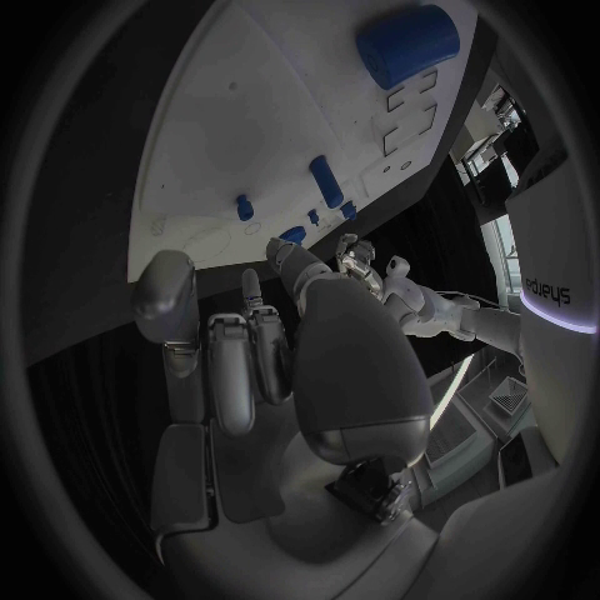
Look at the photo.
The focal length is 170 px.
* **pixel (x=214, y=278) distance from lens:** 28.9cm
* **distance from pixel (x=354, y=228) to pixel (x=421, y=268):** 107.4cm
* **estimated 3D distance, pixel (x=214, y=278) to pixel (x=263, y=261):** 10.8cm
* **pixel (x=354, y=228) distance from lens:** 47.4cm
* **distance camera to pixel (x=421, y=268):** 113.2cm
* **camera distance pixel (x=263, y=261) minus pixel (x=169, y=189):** 27.5cm
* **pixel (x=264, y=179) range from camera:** 12.0cm
